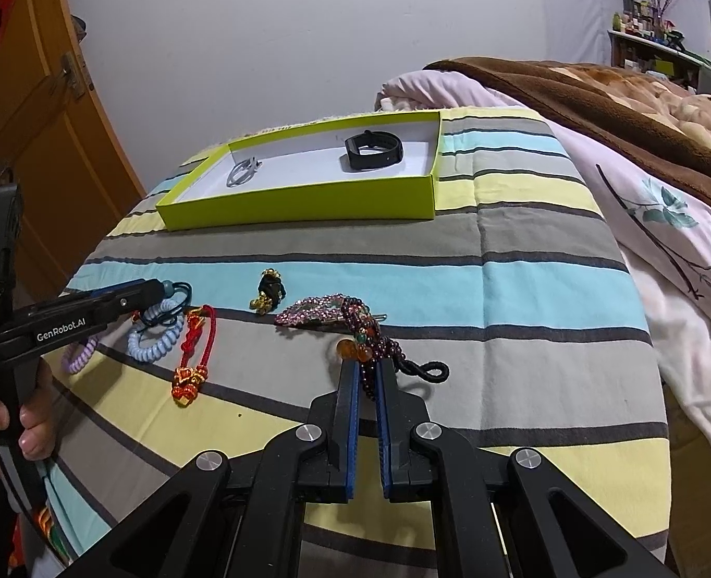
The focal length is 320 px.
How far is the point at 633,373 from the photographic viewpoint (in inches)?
4.17

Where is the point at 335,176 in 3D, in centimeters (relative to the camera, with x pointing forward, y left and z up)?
(28.8, 1.9, 10.5)

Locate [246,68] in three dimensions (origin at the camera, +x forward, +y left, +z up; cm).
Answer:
(100.9, 44.4, 88.3)

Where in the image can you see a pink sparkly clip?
(309, 311)

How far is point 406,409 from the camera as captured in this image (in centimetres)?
8.5

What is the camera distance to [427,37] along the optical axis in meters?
1.07

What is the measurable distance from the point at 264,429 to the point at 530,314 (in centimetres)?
14.3

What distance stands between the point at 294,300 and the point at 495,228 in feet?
0.45

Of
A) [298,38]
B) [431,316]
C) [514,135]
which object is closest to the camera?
[431,316]

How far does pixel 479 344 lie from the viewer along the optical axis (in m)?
0.14

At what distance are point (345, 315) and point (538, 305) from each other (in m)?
0.10

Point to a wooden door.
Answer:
(17, 110)

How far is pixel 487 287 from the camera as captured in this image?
0.16 meters

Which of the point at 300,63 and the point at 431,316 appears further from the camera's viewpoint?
the point at 300,63

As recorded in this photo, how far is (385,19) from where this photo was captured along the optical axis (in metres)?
0.98

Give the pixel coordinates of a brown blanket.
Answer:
(627, 110)

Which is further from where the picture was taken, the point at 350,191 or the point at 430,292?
the point at 350,191

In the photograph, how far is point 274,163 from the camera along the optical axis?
0.36m

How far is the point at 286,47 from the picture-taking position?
99.1 cm

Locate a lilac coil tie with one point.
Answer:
(77,358)

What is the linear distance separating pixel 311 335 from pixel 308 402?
4.0 centimetres

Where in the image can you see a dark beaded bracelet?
[371, 340]
